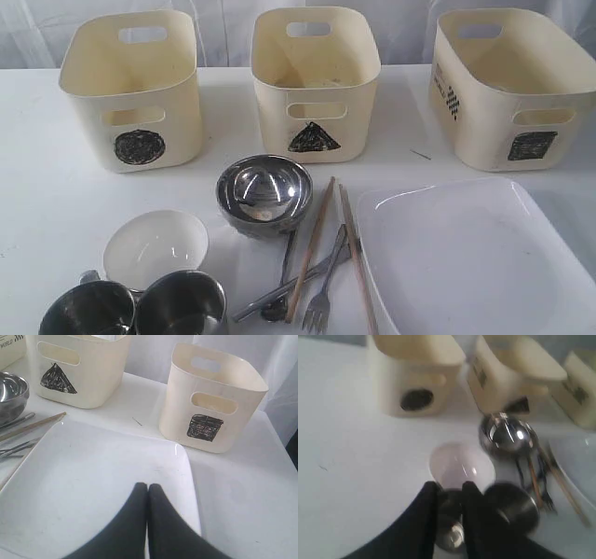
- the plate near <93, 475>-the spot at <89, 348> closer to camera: plate near <93, 475>
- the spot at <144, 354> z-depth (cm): 56.8
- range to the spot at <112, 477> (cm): 28.7
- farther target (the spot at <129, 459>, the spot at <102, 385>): spot at <102, 385>
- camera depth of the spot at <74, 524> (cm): 22.9
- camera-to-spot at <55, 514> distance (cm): 23.3
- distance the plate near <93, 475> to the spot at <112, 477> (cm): 2.4
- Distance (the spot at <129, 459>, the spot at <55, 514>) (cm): 11.8
